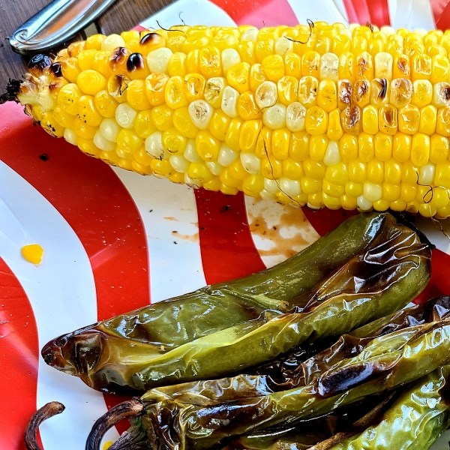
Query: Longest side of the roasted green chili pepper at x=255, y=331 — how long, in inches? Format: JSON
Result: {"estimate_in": 4.1}
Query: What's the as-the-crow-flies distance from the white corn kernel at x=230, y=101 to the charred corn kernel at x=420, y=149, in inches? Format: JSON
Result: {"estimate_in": 2.0}
